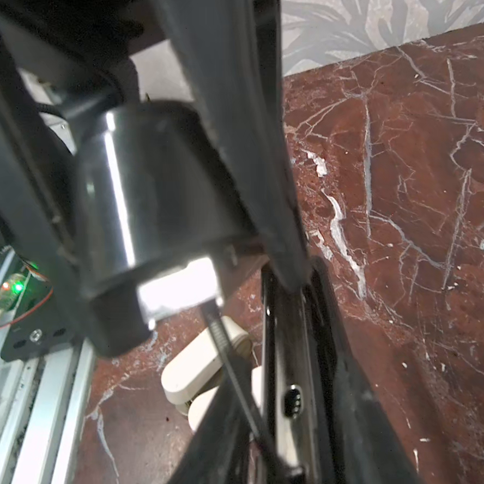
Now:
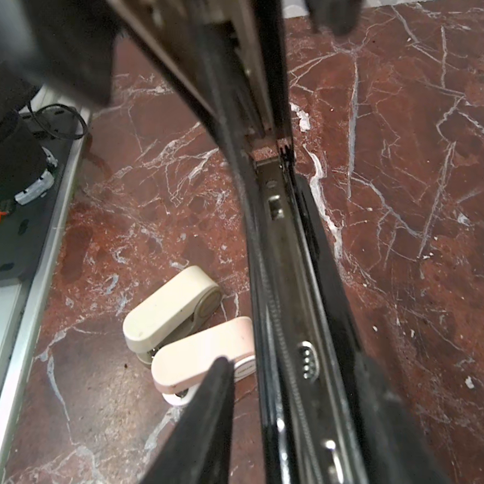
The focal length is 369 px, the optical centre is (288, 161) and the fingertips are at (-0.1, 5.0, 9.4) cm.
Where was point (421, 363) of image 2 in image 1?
[454, 398]
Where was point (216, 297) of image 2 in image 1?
[246, 345]
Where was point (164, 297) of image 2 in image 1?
[197, 349]
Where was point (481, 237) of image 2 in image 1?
out of view
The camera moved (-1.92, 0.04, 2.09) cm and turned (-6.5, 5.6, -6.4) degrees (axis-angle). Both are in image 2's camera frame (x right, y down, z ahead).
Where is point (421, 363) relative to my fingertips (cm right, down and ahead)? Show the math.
Same point in image 1: (454, 398)
Lens distortion: small, but non-square pixels can throw off triangulation
Estimated depth ~ 24.7 cm
Right of the camera ~ 8.9 cm
Down from the camera ~ 12.7 cm
From the fingertips = (right, down, depth) - fingertips = (8.9, 12.7, 24.7) - (-0.1, 5.0, 9.4) = (9.0, 7.7, 15.3) cm
Is that point where the fingertips would close? no
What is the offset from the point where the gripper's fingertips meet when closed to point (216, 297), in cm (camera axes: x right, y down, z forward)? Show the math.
Same point in image 1: (246, 345)
Lens distortion: small, but non-square pixels can throw off triangulation
Estimated depth ~ 26.5 cm
Right of the camera ~ -5.2 cm
Down from the camera ~ 9.1 cm
From the fingertips = (right, down, depth) - fingertips = (-5.2, 9.1, 26.5) - (-0.1, 5.0, 9.4) = (-5.1, 4.1, 17.1) cm
Is that point where the fingertips would close? no
